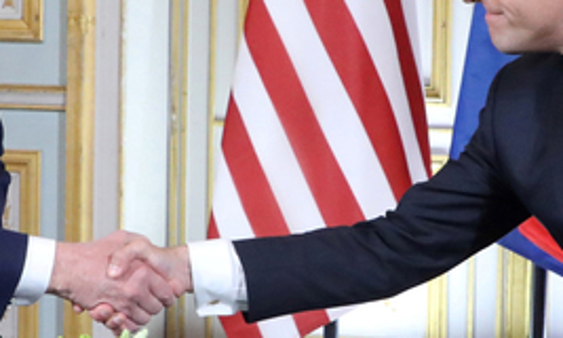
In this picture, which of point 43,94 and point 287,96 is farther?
point 43,94

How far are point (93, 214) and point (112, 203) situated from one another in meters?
0.07

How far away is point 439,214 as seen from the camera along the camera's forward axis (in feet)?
6.74

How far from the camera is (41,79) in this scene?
347 cm

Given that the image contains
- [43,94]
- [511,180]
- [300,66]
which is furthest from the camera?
[43,94]

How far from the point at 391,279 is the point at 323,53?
935 millimetres

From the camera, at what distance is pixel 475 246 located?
6.86 ft

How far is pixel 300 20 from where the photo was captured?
2.90m

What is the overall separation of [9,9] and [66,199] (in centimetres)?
53

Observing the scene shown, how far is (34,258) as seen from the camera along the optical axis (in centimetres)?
196

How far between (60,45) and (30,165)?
1.09 ft

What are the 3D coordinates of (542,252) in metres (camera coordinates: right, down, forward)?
(0.56, 0.18, 2.78)

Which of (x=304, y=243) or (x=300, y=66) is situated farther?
(x=300, y=66)

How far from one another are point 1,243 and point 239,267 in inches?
15.1

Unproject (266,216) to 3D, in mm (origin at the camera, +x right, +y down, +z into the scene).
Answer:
(-34, 108, 2921)

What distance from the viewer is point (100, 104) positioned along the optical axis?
3.48 m

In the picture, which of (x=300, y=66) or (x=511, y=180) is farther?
(x=300, y=66)

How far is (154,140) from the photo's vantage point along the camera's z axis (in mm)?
3680

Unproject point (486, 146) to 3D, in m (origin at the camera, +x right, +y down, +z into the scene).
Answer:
(0.32, -0.03, 2.02)

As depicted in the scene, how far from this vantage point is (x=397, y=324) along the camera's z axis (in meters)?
3.70

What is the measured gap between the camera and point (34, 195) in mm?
3478

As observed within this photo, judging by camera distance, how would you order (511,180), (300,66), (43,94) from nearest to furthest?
(511,180)
(300,66)
(43,94)

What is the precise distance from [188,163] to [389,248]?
173 centimetres
